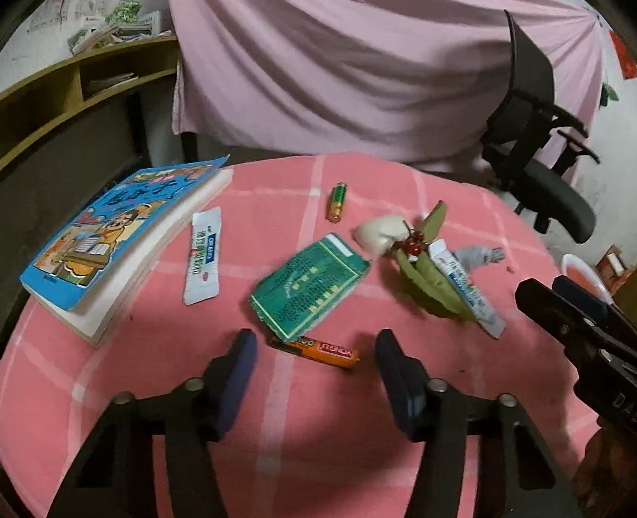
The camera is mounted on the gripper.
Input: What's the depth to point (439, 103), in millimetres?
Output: Approximately 734 mm
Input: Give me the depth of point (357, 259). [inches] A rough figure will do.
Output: Approximately 5 in
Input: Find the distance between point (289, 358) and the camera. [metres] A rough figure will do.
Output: Approximately 0.11 m
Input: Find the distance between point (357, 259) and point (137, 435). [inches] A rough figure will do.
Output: Approximately 5 in
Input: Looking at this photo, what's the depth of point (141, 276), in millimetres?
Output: Approximately 134 mm
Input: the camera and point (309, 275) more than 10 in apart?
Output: No
